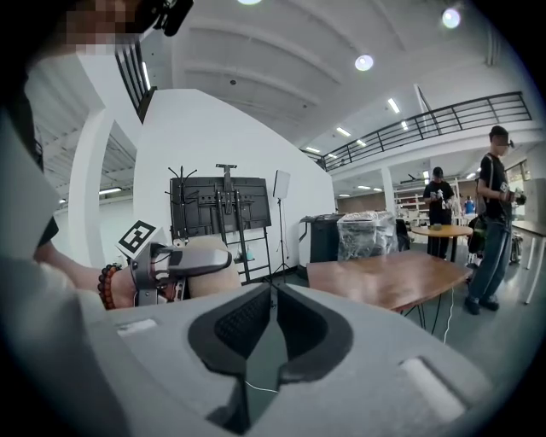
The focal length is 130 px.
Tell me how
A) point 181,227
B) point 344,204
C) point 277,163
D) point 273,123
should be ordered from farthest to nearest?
point 344,204
point 273,123
point 277,163
point 181,227

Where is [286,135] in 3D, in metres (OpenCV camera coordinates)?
(0.630, -4.396, 5.973)

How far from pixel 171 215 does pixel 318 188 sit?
274.0 cm

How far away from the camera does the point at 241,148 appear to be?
6.291ft

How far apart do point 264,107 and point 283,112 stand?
0.913 metres

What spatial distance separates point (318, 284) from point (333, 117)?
6.317 m

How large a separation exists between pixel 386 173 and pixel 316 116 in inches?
159.62

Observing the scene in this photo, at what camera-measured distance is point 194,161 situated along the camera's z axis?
5.159 ft

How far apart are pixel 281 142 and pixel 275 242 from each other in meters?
1.975

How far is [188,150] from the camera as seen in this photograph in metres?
1.534

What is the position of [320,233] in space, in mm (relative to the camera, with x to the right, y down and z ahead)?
(651, 192, 1748)

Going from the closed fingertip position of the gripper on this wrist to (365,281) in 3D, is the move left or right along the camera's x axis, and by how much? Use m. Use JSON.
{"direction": "right", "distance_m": 0.499}

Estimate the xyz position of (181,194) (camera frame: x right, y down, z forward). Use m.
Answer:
(-0.907, -0.251, 1.089)

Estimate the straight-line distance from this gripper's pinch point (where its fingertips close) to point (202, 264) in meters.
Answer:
0.090

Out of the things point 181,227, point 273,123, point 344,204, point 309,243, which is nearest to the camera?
point 181,227

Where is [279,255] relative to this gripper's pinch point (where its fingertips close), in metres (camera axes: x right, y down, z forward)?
(0.098, 0.561, 2.053)

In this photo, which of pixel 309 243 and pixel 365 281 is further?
pixel 309 243

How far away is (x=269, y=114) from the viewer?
16.463 ft

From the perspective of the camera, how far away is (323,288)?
58.3cm

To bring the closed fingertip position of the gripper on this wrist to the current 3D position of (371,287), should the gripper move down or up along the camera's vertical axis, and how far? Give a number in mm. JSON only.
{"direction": "down", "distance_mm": 278}

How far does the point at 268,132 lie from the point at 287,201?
4.625 feet

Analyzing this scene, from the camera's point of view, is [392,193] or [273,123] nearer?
[392,193]

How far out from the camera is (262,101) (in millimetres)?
4287

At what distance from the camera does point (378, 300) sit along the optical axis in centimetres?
39.2

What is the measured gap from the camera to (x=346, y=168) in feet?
13.646

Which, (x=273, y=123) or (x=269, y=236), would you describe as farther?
(x=273, y=123)

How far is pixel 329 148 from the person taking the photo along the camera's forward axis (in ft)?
20.480
